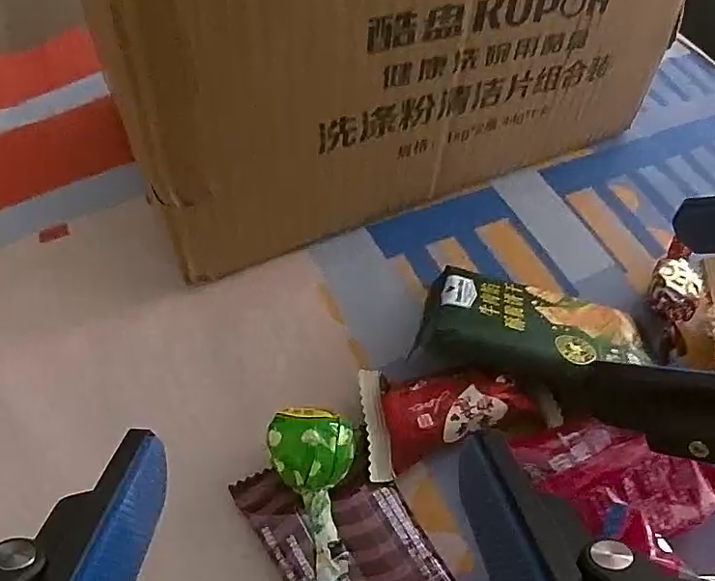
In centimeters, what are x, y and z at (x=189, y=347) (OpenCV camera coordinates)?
(-5.8, 2.0, 19.9)

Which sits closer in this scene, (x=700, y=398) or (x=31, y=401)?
(x=700, y=398)

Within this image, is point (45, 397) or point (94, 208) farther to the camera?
point (94, 208)

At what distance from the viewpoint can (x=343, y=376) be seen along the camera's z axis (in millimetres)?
196

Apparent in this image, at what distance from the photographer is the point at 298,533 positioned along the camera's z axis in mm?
158

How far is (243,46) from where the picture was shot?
0.461 ft

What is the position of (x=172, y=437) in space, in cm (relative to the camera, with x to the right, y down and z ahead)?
(-5.9, 4.7, 18.0)

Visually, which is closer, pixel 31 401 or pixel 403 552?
pixel 403 552

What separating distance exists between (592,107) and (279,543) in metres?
0.215

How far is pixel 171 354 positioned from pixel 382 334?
73 mm

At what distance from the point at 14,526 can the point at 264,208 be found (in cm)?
13.5

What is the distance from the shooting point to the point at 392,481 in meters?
0.170

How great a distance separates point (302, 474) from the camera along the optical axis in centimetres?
15.2

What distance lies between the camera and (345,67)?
16.2 cm

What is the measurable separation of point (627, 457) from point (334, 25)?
0.151 meters

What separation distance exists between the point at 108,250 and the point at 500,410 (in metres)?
0.160

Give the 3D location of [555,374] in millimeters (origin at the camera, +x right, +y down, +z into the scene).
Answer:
(59, 25, 168)

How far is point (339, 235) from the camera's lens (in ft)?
0.755

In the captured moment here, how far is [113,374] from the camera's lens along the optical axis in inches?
7.54

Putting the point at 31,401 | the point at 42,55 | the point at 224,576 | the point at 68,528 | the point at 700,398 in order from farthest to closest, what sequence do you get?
the point at 42,55 > the point at 31,401 > the point at 224,576 > the point at 700,398 > the point at 68,528

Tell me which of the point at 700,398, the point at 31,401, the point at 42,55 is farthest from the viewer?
the point at 42,55

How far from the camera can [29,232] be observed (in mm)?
227
